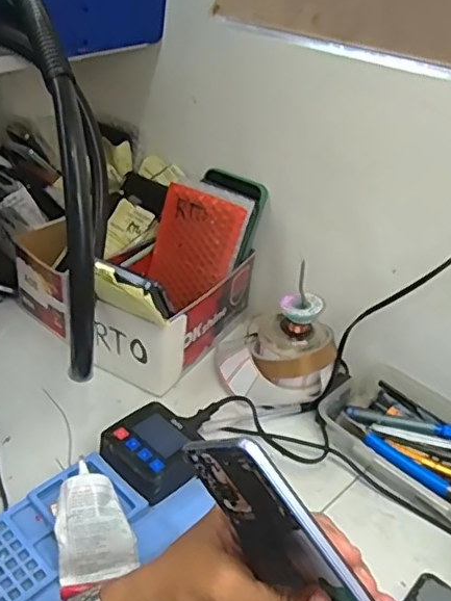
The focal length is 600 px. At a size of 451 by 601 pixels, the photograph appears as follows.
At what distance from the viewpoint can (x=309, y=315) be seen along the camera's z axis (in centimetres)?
58.1

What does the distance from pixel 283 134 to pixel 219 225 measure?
0.364ft

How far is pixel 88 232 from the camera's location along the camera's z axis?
39.7 cm

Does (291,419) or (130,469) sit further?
(291,419)

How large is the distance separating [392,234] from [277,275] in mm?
137

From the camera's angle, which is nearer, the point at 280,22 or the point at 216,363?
the point at 280,22

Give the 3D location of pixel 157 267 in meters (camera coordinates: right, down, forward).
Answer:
(-0.074, -0.035, 0.646)

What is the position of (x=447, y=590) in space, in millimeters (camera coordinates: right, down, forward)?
(163, 216, 470)

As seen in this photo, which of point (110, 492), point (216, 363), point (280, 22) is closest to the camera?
point (280, 22)

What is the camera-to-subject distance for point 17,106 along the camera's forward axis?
2.462 feet

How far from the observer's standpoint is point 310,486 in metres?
0.53

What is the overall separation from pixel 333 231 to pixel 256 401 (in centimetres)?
18.7

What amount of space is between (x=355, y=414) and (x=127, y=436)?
21.8 cm

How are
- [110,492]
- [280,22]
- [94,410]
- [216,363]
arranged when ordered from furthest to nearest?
1. [216,363]
2. [94,410]
3. [110,492]
4. [280,22]

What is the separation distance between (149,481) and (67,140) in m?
0.27

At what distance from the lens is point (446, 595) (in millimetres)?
467

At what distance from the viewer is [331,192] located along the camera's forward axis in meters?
0.60

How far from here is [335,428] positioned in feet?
1.86

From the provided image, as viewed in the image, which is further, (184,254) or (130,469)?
(184,254)

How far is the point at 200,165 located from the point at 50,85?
0.30m

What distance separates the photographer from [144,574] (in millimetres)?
344

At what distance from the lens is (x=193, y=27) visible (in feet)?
2.04

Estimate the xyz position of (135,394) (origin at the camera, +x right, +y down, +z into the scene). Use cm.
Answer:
(-9.0, 9.4, 59.2)
